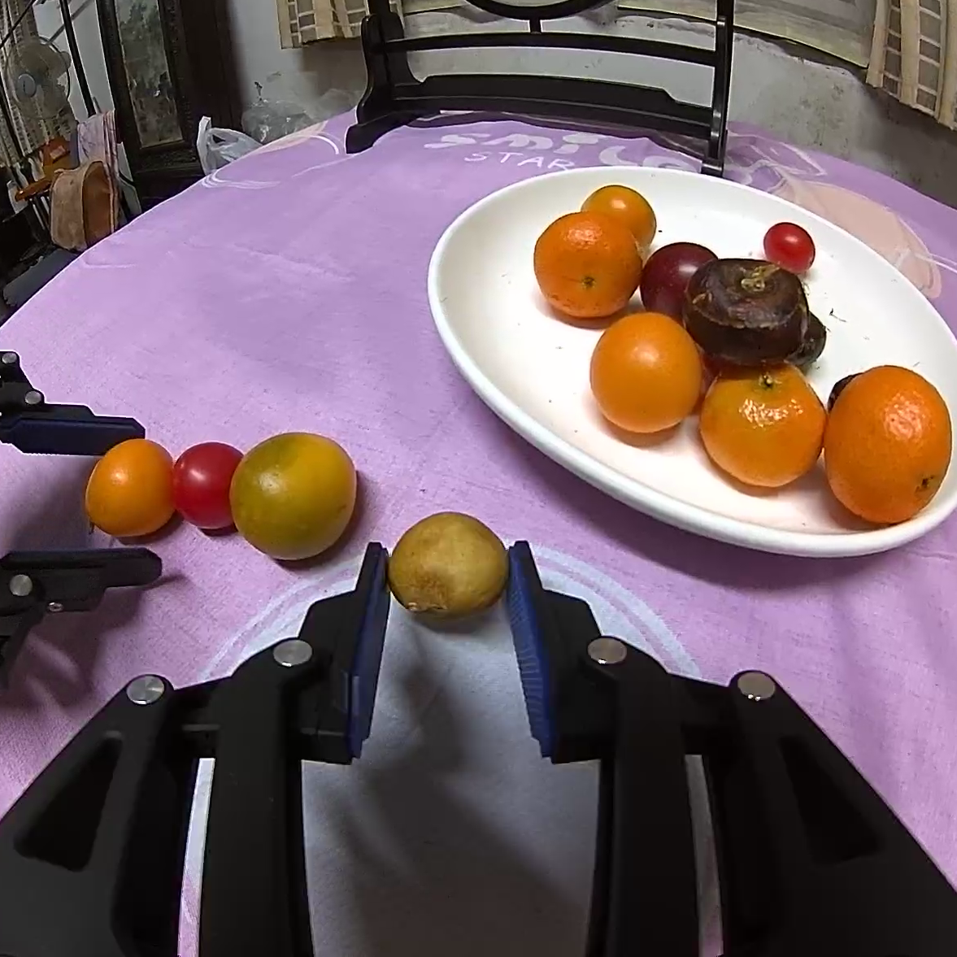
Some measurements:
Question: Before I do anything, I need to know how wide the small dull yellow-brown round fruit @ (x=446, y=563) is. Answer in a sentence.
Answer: A grasp on the small dull yellow-brown round fruit @ (x=446, y=563) requires a jaw opening of about 2.8 cm.

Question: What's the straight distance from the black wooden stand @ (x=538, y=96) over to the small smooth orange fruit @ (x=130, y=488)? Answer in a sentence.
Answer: The estimated distance from the small smooth orange fruit @ (x=130, y=488) to the black wooden stand is 45.6 cm.

